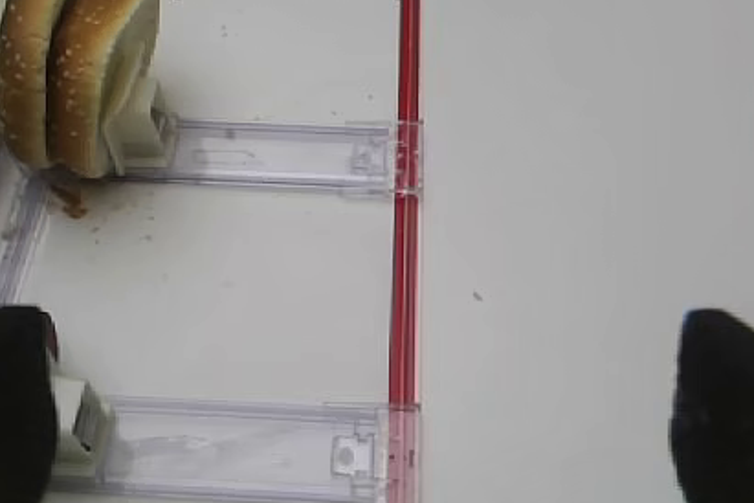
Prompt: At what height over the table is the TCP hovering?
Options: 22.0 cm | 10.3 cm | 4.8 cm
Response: 22.0 cm

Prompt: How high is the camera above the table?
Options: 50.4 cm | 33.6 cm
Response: 33.6 cm

